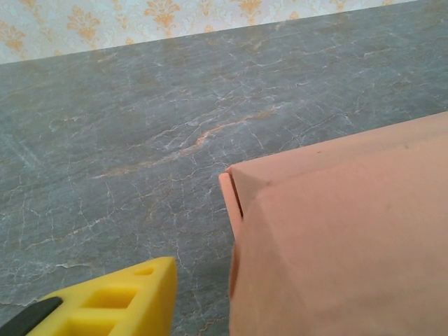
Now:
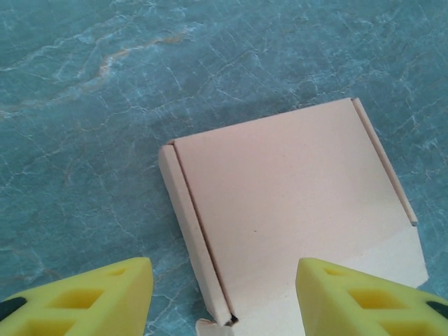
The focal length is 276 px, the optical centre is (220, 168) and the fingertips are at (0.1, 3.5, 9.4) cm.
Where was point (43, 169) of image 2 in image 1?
[135, 207]
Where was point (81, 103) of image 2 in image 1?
[177, 162]
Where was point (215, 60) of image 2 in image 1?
[300, 124]
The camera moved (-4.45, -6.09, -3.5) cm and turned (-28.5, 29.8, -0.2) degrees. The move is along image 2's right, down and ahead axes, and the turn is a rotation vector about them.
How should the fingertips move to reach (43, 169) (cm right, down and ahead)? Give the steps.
Match in image 1: (135, 207)
Lens distortion: small
With the camera's turn undone = (135, 207) rotated by (28.5, -29.8, 0.2) degrees = (-94, 46)
Parallax in x = -94 − 43 = -137 px
Pixels from centre = -94 − 220 = -314 px
Depth = (focal length × move right − pixels from centre × move ahead) ÷ parallax = (276 × (-4.45) − (-314) × (-3.5)) ÷ (-137) = (-1228.2 − 1099) ÷ (-137) = -2327.2 ÷ (-137) = 17.0 cm
Right of the camera = (x − centre x) × depth ÷ focal length = (43 − 220) × 17.0 ÷ 276 = -10.9 cm
Down from the camera = (y − centre y) × depth ÷ focal length = (169 − 168) × 17.0 ÷ 276 = 0.1 cm
From the fingertips = (right, down, depth) − fingertips = (-10.9, 0.1, 17.0) − (0.1, 3.5, 9.4) = (-11.0, -3.4, 7.6) cm
Between the fingers? no
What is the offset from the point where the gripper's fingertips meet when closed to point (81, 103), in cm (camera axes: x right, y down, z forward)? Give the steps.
Match in image 1: (177, 162)
Lens distortion: small
With the camera's turn undone = (177, 162) rotated by (28.5, -29.8, 0.2) degrees = (-31, -21)
Parallax in y = -21 − 103 = -124 px
Pixels from centre = -21 − 168 = -189 px
Depth = (focal length × move down − pixels from centre × move ahead) ÷ parallax = (276 × (-6.09) − (-189) × (-3.5)) ÷ (-124) = (-1680.84 − 661.5) ÷ (-124) = -2342.34 ÷ (-124) = 18.9 cm
Right of the camera = (x − centre x) × depth ÷ focal length = (81 − 220) × 18.9 ÷ 276 = -9.5 cm
Down from the camera = (y − centre y) × depth ÷ focal length = (103 − 168) × 18.9 ÷ 276 = -4.5 cm
From the fingertips = (right, down, depth) − fingertips = (-9.5, -4.5, 18.9) − (0.1, 3.5, 9.4) = (-9.6, -8.0, 9.5) cm
Between the fingers? no
